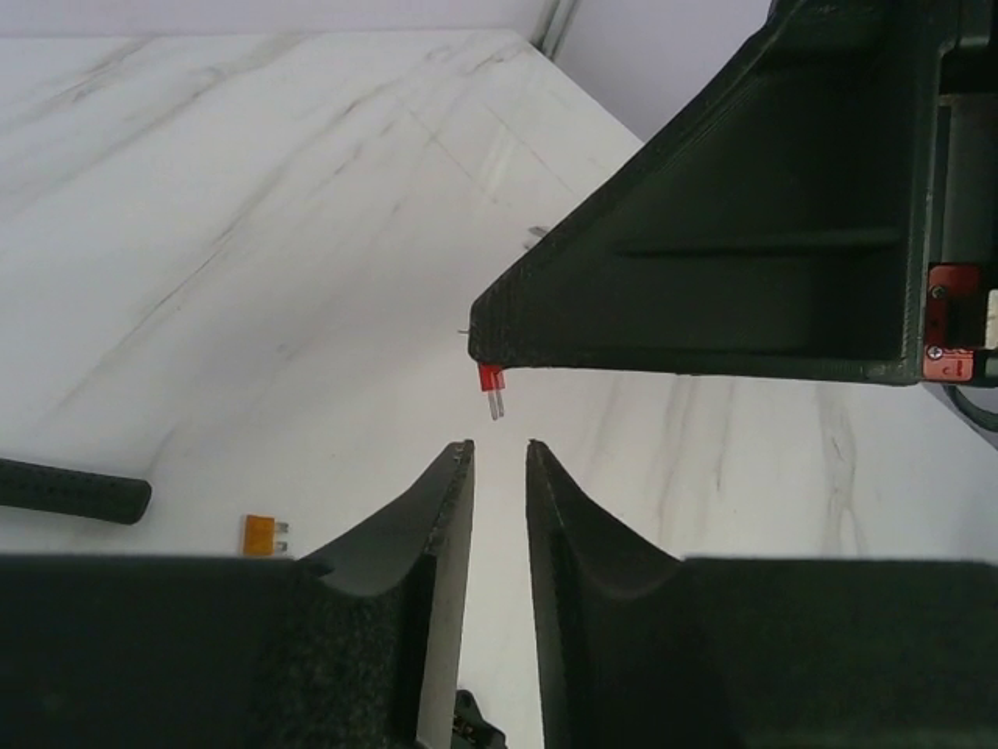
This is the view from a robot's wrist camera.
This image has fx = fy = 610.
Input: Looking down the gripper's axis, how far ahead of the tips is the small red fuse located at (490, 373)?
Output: 0.006 meters
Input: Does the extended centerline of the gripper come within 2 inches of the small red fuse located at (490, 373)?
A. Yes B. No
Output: A
